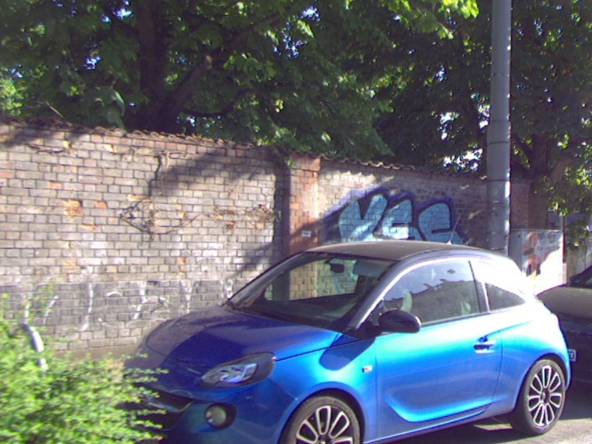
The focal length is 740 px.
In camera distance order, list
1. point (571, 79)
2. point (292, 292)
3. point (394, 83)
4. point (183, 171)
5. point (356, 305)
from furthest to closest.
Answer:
point (394, 83), point (571, 79), point (183, 171), point (292, 292), point (356, 305)

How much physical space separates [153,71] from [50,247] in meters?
3.08

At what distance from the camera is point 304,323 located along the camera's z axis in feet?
15.2

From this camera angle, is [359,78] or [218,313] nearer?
[218,313]

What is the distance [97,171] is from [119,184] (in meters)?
0.27

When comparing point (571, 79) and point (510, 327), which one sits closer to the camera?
point (510, 327)

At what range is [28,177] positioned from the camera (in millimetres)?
6995

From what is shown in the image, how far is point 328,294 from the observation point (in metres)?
5.20

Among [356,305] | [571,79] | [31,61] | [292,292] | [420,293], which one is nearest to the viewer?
[356,305]

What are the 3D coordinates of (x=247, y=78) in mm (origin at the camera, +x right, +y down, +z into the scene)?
(-655, -1863, 10125)

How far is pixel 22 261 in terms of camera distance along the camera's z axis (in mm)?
6969

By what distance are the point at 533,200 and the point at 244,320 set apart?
1131cm

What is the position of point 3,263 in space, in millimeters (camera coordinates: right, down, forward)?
(-2669, 373, 6842)

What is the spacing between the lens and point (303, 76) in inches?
398

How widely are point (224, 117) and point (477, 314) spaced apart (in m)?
4.99

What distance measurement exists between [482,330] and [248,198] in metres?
3.94

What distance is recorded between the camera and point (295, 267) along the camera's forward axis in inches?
219

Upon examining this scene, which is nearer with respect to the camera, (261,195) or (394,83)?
(261,195)

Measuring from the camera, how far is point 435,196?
35.0 ft

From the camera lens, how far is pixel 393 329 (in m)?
4.88

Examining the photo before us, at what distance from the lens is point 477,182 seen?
1128 cm

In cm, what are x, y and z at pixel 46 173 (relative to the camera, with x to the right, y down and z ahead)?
(-236, -44, 714)

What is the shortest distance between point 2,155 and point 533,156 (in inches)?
434
